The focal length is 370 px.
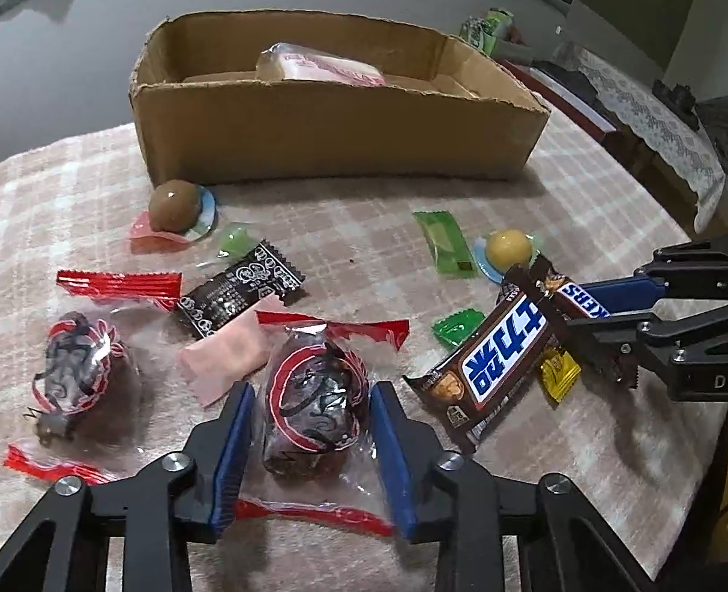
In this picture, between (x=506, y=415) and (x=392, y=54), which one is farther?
(x=392, y=54)

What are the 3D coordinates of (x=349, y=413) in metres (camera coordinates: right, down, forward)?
(-0.004, 0.035, 0.106)

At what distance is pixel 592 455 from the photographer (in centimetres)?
14.0

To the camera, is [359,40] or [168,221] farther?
[359,40]

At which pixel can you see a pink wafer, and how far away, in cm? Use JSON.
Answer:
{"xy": [226, 362], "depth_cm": 12.9}

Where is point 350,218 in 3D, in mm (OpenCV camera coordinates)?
(-7, -40, 191)

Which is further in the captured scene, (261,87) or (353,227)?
(353,227)

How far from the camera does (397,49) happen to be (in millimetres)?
293

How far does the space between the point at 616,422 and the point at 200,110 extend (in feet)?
0.833

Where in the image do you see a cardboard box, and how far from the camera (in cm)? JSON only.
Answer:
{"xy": [331, 137], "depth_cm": 17.8}

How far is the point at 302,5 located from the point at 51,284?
674mm

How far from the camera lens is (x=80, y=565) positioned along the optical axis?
3.9 cm

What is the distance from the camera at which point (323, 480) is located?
11.3cm

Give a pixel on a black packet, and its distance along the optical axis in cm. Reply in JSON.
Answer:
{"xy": [239, 293], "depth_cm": 14.0}

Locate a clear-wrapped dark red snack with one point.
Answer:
[314, 408]

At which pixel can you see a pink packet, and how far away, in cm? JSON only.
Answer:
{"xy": [320, 68], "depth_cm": 19.3}

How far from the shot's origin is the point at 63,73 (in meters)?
0.376

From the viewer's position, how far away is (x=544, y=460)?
0.135m

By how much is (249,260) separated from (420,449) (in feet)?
0.343

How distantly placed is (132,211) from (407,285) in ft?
0.481

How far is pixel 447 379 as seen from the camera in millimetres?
124

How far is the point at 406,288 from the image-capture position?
17.3 centimetres

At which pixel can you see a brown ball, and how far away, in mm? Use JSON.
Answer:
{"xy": [173, 204], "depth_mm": 153}
